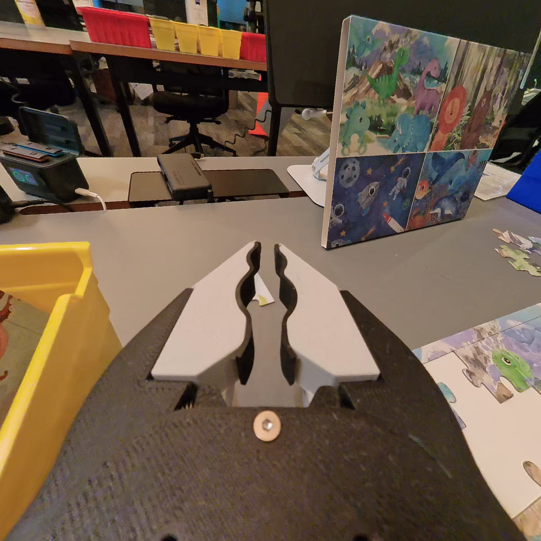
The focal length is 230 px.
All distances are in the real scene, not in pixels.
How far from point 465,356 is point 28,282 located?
0.34 meters

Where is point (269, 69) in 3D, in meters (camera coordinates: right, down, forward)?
(-0.001, -0.191, 0.217)

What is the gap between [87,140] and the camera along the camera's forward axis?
2.12 meters

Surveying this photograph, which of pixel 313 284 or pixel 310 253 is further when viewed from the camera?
pixel 310 253

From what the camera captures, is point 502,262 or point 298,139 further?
point 298,139

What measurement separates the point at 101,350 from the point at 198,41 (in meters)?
1.57

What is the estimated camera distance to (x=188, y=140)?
194.0 centimetres

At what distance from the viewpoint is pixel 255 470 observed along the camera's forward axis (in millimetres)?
44

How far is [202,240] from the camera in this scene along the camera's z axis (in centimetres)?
29.1

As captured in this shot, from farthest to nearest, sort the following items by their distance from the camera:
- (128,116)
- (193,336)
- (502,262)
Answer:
(128,116) > (502,262) > (193,336)

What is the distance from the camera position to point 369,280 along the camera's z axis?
276 mm

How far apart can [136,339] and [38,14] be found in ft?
6.95

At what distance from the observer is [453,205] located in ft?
1.24

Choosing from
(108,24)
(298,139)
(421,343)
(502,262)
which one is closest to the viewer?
(421,343)

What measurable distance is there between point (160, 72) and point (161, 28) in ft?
0.62

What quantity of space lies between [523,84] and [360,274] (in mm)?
436

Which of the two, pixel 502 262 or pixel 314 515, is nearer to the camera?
pixel 314 515

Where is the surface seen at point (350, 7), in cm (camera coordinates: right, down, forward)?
(7.8, -25.8, 22.3)

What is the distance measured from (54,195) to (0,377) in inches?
11.36

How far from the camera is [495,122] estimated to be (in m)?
0.33

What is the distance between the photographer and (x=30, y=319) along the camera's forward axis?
0.419 feet

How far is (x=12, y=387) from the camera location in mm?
111

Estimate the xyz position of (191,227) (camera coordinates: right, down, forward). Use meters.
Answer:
(-0.106, -0.058, 0.307)
